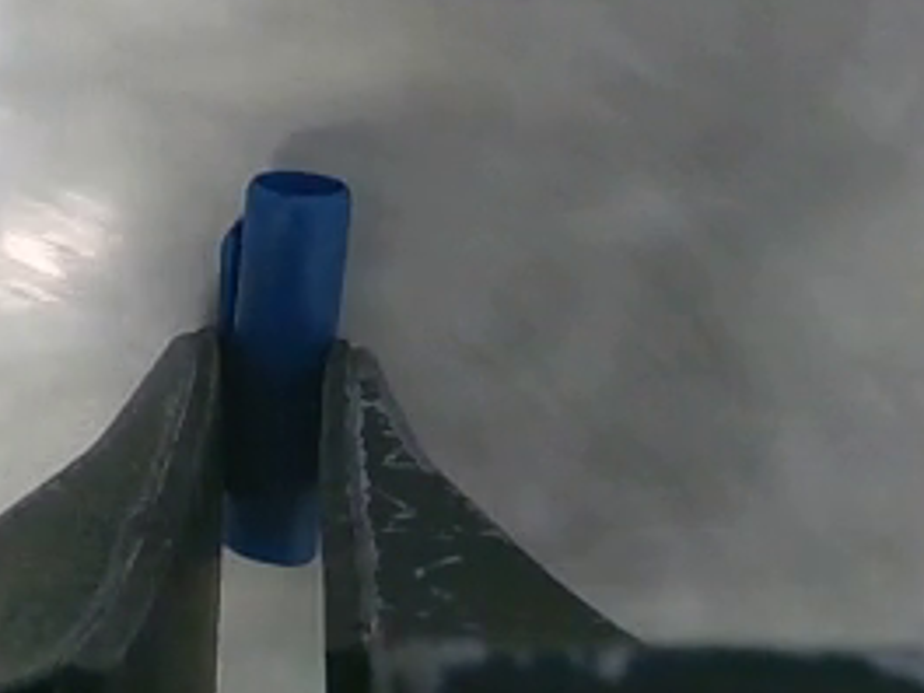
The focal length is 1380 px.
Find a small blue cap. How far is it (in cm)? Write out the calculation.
Position in the image: (288, 236)
Edges: (251, 559), (293, 173)
Apparent size = √((293 − 251)² + (559 − 173)²) = 388 px
Real size ≈ 4.3 cm
Distance = focal length × real size ÷ apparent size = 1380 × 4.3 ÷ 388 = 15.3 cm
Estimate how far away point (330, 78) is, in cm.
14.5
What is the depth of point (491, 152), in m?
0.15
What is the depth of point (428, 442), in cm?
15.7
